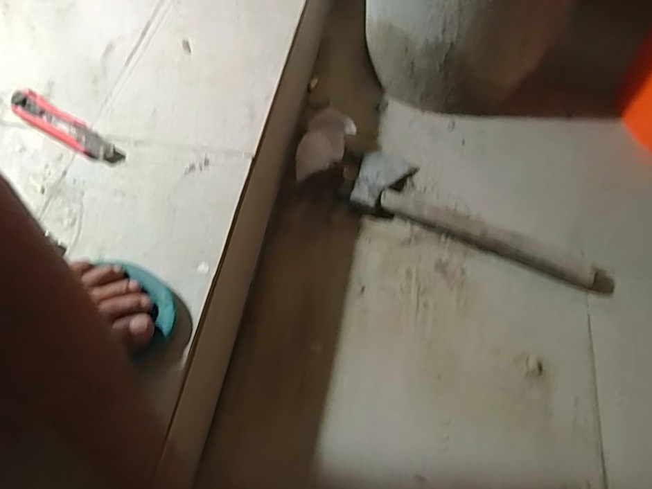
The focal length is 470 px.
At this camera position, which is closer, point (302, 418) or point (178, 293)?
point (178, 293)

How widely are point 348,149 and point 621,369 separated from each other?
0.44m

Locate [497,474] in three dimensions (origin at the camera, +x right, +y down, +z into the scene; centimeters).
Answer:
(17.1, 22.8, 46.3)

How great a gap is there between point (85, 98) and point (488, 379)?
22.74 inches

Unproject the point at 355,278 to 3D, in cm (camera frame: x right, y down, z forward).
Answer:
(3.7, 4.2, 57.8)

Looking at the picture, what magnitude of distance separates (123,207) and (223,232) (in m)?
0.11

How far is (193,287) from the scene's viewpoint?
0.44m

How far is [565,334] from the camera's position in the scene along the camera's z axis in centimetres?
54.0

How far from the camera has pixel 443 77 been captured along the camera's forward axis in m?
0.65

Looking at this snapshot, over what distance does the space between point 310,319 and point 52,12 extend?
560 millimetres

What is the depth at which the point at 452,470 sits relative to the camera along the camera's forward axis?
0.47 m

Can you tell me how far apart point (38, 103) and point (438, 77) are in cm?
51.1

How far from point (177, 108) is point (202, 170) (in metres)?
0.10

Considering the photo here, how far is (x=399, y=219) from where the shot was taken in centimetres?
61.7

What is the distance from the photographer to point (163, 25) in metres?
0.64

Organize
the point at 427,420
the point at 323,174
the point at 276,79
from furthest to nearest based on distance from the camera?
the point at 323,174 > the point at 276,79 > the point at 427,420

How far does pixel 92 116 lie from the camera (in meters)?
0.56

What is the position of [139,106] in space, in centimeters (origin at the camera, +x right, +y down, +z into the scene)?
(-22.2, -16.5, 55.6)

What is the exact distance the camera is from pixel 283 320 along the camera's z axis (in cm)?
56.2

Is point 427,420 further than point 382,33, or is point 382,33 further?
point 382,33

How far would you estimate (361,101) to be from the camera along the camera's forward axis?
716 millimetres

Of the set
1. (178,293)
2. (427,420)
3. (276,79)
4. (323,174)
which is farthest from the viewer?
(323,174)

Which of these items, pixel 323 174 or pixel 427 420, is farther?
pixel 323 174
